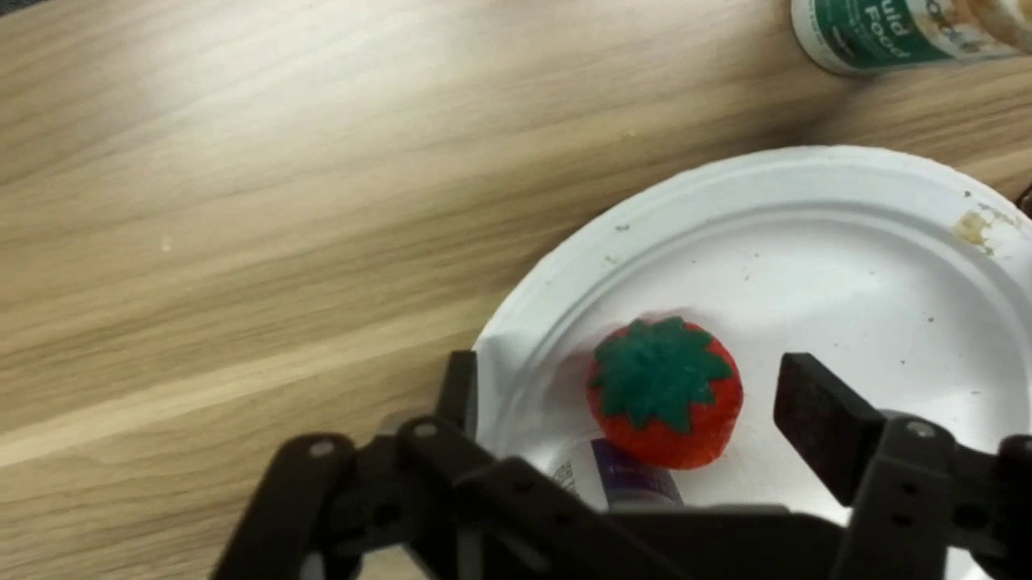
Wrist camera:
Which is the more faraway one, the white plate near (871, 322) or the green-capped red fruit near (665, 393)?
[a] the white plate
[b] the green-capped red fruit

a

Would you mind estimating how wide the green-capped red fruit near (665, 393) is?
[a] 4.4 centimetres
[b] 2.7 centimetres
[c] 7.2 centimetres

a

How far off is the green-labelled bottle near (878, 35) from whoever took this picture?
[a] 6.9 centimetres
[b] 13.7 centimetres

b

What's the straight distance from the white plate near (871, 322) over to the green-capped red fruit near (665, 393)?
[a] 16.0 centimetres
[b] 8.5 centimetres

b

